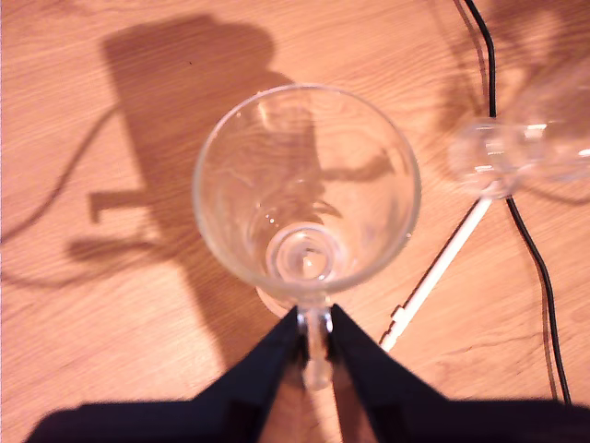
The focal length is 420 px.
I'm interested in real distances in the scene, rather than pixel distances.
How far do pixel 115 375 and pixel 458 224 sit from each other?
0.261m

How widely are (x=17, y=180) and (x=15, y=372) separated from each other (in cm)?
12.3

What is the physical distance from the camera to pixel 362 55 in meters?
0.300

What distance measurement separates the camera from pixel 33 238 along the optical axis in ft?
0.882

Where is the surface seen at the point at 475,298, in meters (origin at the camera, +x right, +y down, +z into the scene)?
(0.127, 0.051, 0.313)

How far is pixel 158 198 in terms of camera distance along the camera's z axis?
280 millimetres

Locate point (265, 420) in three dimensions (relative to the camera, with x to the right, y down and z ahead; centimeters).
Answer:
(-0.7, 3.4, 7.6)

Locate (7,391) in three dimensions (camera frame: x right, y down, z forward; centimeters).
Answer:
(-19.0, 10.3, 26.6)

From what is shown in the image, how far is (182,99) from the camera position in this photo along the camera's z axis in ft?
0.926

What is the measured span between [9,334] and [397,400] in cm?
28.1

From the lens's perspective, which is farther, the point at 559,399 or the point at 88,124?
the point at 559,399

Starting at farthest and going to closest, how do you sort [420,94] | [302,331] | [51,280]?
[420,94] → [51,280] → [302,331]

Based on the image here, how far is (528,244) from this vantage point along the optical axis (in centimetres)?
31.5

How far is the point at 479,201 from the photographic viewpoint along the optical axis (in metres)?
0.311

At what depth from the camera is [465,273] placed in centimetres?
31.2

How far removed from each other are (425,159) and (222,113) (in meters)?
0.149

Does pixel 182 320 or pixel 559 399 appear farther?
pixel 559 399

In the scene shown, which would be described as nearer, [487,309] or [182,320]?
[182,320]

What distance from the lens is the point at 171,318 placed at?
0.922 ft

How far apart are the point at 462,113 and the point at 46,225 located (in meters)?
0.298

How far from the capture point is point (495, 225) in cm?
31.5

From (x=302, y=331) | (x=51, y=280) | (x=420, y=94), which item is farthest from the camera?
(x=420, y=94)

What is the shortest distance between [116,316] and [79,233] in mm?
59
